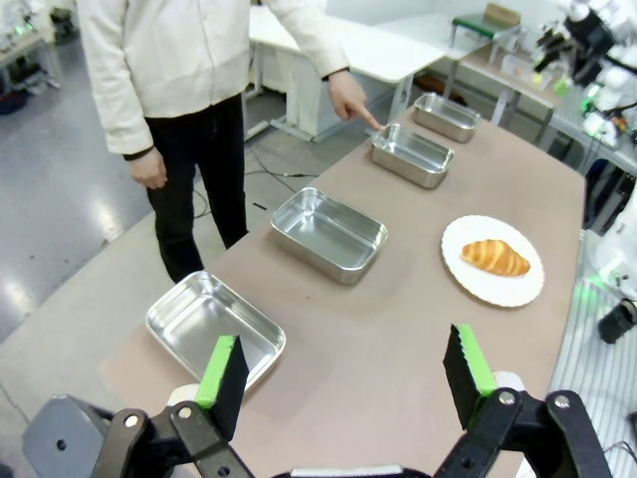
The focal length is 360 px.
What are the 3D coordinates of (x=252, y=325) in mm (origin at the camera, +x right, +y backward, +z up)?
(-97, -519, -119)

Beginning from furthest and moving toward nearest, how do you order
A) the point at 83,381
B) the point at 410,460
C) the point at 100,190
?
the point at 100,190, the point at 83,381, the point at 410,460

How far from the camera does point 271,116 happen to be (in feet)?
8.567

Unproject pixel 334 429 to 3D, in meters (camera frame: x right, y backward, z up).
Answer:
(0.022, -0.443, -0.249)

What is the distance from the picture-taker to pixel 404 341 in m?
0.540

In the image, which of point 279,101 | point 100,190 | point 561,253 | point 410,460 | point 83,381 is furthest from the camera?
point 279,101

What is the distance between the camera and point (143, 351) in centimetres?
48.7

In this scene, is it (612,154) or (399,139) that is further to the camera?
(612,154)

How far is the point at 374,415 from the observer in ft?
1.508

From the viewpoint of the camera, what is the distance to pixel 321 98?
2.215m

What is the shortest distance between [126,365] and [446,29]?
2.614 meters

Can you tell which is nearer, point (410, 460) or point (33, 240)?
point (410, 460)

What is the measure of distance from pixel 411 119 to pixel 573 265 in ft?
1.970

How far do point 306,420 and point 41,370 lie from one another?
59.98 inches

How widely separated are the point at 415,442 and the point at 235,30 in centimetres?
88.7

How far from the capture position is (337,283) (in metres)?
0.600

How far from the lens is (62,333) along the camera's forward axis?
1374mm

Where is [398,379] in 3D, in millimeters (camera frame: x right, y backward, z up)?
(118, -496, -199)

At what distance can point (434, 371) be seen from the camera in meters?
0.508

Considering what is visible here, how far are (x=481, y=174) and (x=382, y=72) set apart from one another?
624 millimetres

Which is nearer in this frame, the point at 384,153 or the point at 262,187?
the point at 384,153

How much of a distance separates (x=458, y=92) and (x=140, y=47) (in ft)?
10.651

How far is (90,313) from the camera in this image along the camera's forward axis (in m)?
1.461
